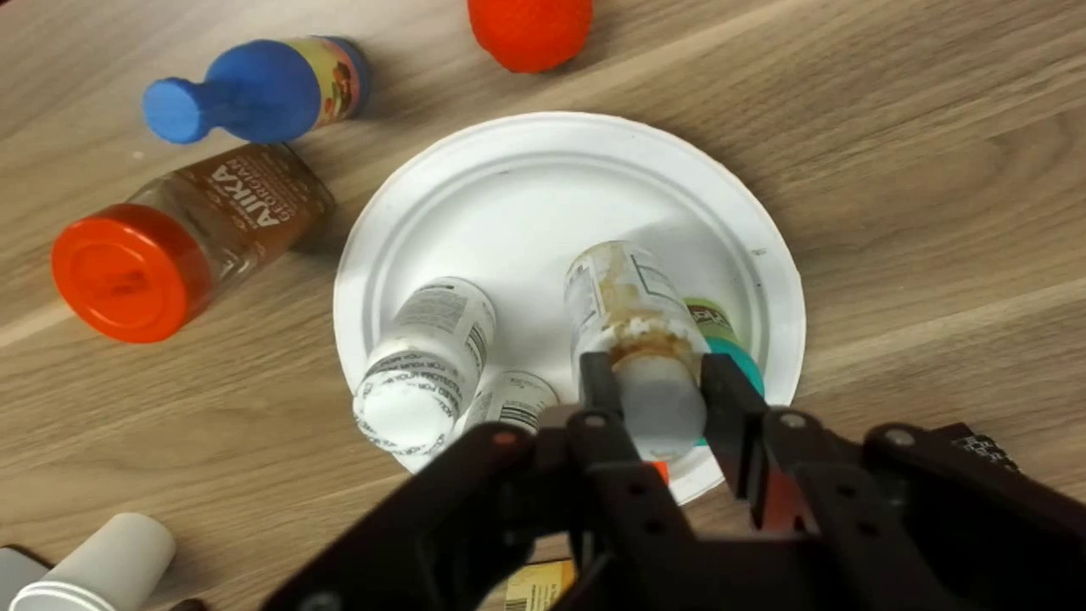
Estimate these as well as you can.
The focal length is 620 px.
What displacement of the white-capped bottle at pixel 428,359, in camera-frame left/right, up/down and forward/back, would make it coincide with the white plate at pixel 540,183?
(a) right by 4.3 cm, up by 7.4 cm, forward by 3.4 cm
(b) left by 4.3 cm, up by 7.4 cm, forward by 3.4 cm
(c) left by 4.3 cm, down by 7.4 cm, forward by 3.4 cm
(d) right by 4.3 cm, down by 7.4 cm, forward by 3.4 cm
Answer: a
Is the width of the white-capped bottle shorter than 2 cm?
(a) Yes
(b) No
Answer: b
